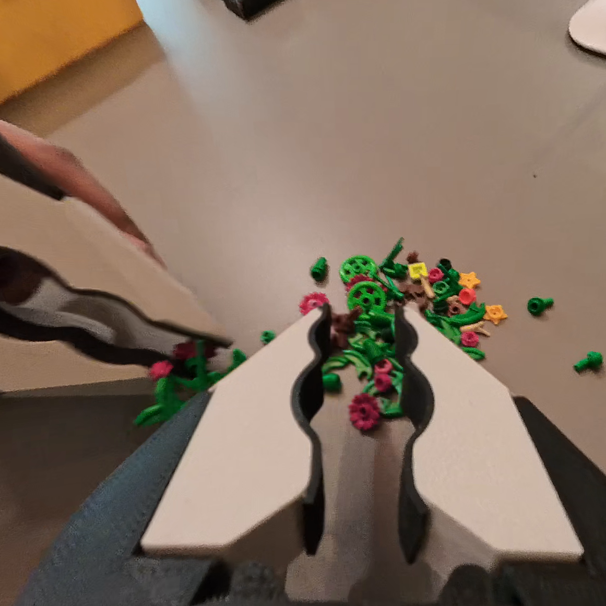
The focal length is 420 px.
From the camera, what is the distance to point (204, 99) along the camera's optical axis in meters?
0.342

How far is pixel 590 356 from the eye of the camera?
153 millimetres

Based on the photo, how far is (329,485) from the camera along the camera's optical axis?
6.35 inches

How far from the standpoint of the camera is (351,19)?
353 millimetres

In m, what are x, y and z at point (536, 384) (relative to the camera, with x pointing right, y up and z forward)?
(0.097, -0.034, 0.158)

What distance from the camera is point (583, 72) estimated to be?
252mm

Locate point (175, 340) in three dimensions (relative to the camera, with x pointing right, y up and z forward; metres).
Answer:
(-0.059, -0.020, 0.213)

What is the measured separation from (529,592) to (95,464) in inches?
7.65

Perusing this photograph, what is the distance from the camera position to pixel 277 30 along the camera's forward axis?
1.214 ft

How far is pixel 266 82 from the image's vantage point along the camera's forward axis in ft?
1.092

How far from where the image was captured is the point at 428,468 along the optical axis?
0.231 ft

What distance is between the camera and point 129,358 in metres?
0.150

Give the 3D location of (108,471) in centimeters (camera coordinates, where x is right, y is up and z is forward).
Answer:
(-8.4, -7.6, 19.4)
